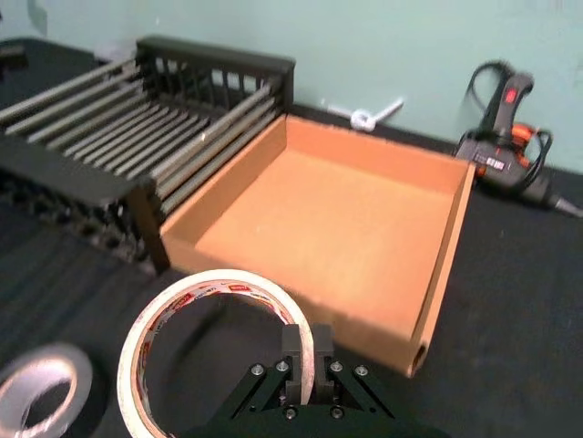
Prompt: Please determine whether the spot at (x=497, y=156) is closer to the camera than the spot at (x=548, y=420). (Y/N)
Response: N.

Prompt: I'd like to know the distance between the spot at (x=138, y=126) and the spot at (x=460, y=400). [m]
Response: 0.424

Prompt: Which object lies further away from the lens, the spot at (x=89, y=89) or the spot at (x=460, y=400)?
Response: spot at (x=89, y=89)

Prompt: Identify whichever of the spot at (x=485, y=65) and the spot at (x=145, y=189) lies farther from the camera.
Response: spot at (x=485, y=65)

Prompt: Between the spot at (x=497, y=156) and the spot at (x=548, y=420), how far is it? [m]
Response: 0.223

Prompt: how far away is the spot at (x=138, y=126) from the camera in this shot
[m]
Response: 0.431

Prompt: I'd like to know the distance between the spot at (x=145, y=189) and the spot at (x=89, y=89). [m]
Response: 0.234

